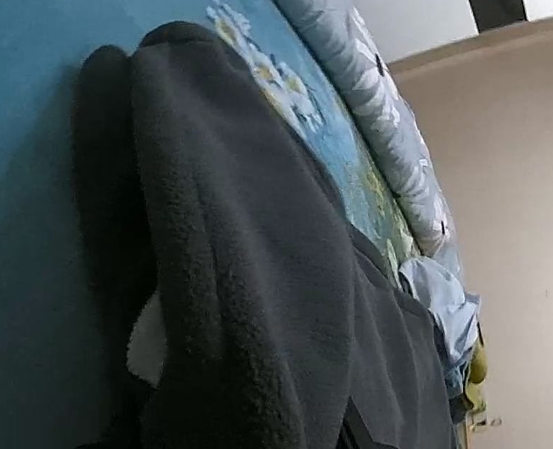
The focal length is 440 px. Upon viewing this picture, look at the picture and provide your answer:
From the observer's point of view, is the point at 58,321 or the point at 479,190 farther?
the point at 479,190

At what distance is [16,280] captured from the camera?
0.111 m

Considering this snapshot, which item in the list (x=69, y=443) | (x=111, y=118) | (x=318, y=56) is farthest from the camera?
(x=318, y=56)

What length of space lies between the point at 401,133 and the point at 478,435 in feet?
5.923

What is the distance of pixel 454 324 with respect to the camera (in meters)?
0.622

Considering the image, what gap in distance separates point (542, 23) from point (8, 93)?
400.0 centimetres

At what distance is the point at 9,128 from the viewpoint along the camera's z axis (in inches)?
4.94

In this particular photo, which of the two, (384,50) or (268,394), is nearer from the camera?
(268,394)

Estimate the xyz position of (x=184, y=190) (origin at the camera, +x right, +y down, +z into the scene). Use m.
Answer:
(-0.021, -0.008, 0.101)

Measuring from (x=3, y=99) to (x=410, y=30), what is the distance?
2.066 metres

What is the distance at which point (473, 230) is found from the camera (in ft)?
8.188

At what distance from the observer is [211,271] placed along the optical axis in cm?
8.9

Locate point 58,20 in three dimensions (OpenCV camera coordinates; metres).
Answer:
(-0.092, -0.095, 0.164)

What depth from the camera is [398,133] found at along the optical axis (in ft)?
2.467

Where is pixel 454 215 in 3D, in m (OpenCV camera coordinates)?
(1.113, -0.084, 2.614)

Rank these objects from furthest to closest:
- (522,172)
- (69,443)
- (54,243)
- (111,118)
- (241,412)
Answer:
(522,172), (111,118), (54,243), (69,443), (241,412)

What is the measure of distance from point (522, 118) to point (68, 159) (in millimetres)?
3250

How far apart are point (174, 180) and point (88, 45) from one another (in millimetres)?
121

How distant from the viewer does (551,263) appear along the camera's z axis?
2.138 m

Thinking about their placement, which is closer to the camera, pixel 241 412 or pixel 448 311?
pixel 241 412

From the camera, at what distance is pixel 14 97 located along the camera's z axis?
13.0cm

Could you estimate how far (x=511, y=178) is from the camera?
2.545 metres
